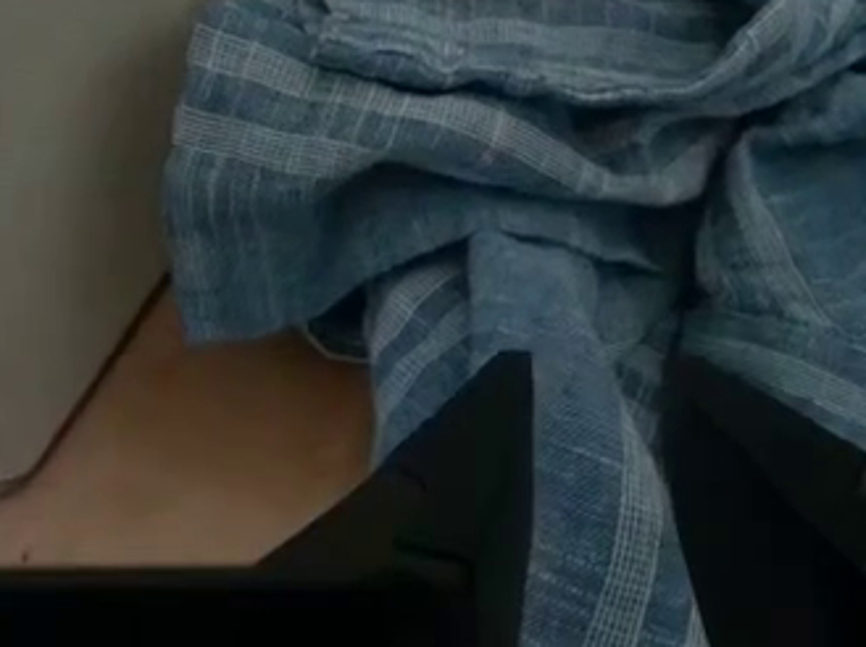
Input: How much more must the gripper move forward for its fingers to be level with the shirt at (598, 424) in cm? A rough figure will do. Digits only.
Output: 2
